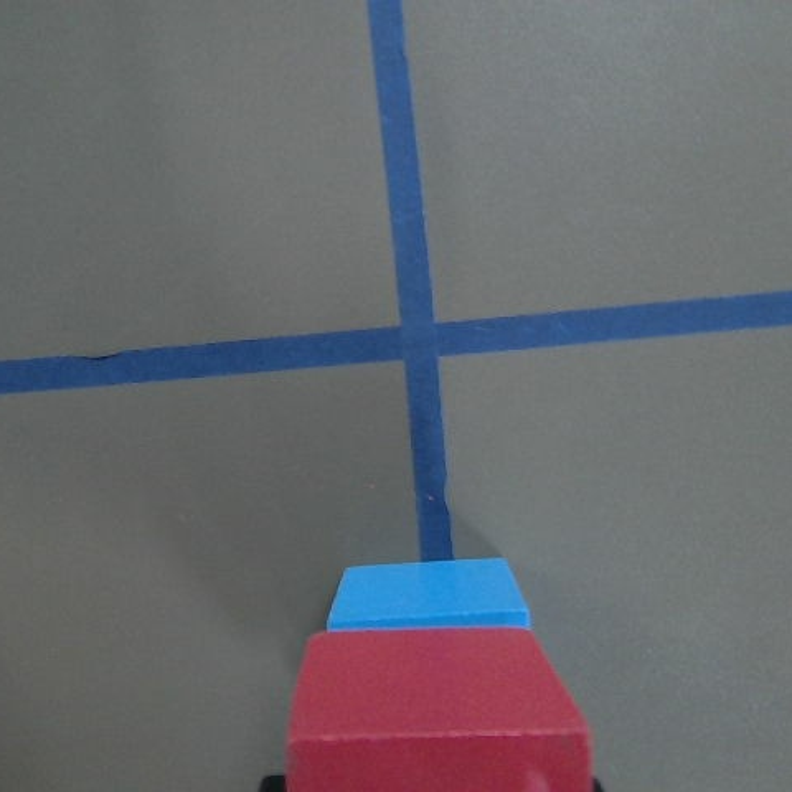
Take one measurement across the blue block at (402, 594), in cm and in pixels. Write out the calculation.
Actual span ≈ 4.8 cm
Edges: (335, 596), (519, 592)
Span in pixels = √((519 - 335)² + (596 - 592)²) = 184 px
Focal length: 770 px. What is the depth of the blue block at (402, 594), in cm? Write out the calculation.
Distance = focal length · actual span / span in pixels = 770 · 4.8 / 184 = 20.1 cm
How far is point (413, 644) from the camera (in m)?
0.160
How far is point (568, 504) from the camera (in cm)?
22.8
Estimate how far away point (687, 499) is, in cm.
22.6
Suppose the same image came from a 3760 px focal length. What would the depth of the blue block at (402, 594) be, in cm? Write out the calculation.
Distance = focal length · actual span / span in pixels = 3760 · 4.8 / 184 = 98.1 cm
